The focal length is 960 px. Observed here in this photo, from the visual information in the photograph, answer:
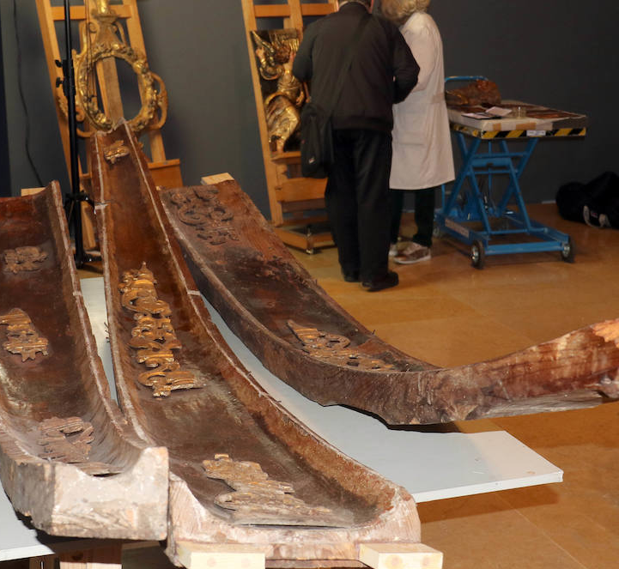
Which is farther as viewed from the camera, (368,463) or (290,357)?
(290,357)

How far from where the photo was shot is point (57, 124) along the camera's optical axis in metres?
6.67

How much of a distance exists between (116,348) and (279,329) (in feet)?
1.86

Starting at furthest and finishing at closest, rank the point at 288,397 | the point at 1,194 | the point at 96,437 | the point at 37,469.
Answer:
the point at 1,194, the point at 288,397, the point at 96,437, the point at 37,469

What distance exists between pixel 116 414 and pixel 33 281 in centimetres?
116

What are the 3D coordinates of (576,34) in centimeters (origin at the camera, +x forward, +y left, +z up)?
(797, -220, 206)

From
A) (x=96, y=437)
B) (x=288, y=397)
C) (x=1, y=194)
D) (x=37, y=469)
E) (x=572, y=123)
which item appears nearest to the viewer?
(x=37, y=469)

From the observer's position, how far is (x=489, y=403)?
2.04 meters

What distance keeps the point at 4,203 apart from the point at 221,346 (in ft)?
4.31

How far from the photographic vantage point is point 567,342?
6.09 ft

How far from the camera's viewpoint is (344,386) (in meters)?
2.55

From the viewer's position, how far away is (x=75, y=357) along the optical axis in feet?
9.18

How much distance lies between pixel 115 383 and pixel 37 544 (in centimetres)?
73

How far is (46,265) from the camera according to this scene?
3.33m

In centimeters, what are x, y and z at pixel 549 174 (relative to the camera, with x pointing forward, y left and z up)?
(818, -202, 93)

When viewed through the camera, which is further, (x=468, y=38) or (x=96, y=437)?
(x=468, y=38)

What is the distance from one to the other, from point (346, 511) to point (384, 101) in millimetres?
3651

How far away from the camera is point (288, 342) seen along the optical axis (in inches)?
115

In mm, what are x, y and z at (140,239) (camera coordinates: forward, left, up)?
(3411, 601, 159)

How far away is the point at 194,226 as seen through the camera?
3757 millimetres

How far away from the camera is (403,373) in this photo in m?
2.33

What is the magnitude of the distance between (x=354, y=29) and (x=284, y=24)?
151 centimetres

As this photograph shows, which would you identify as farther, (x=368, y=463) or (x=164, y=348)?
(x=164, y=348)
